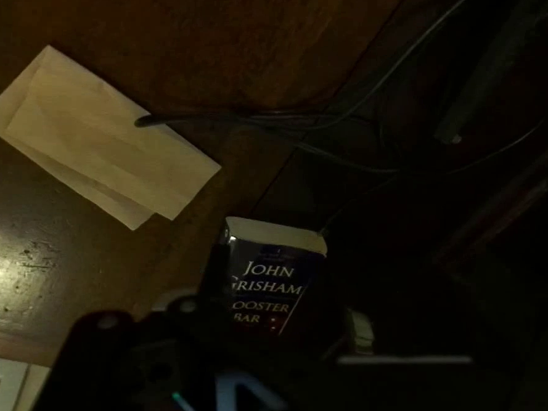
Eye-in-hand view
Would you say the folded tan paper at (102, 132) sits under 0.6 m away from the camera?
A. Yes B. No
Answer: A. Yes
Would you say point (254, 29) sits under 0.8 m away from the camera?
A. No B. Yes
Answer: B. Yes
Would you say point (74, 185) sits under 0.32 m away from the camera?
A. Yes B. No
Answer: B. No
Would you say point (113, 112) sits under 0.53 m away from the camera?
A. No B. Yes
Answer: B. Yes
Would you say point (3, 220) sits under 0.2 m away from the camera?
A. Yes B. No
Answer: B. No
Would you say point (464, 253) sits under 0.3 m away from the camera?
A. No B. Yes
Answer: A. No
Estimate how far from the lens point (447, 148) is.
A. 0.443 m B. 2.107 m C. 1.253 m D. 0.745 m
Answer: A. 0.443 m
